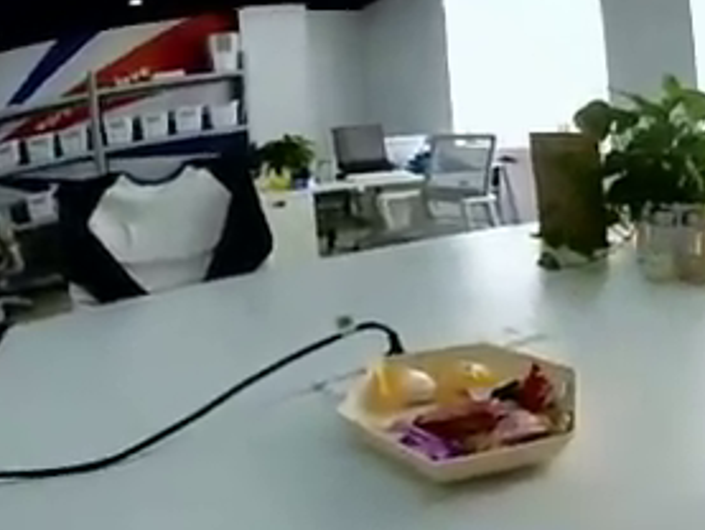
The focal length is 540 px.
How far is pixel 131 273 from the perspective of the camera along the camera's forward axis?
1064mm

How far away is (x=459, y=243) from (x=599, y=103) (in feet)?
1.516

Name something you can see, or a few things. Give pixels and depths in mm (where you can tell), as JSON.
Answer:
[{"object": "shallow beige tray", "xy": [543, 449], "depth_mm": 366}, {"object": "black cable", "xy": [181, 424]}]

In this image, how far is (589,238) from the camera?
1.041m

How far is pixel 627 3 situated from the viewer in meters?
2.412

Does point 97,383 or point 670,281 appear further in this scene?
point 670,281

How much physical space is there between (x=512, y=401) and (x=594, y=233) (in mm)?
711

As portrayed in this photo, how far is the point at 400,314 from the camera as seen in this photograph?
2.504 ft

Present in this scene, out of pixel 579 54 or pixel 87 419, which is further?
pixel 579 54

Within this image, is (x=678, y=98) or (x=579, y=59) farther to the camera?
(x=579, y=59)

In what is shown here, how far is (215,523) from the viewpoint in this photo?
0.346 meters

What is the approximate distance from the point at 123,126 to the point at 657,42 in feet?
13.786

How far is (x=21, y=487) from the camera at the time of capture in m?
0.389

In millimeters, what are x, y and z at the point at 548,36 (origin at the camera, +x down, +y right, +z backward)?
(-1518, 1250, -3114)

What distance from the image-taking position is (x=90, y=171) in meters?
4.366

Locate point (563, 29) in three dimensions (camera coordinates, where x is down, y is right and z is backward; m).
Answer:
(-1.526, 1.307, -2.980)

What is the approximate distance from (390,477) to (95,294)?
85.6cm

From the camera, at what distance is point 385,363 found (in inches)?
20.72
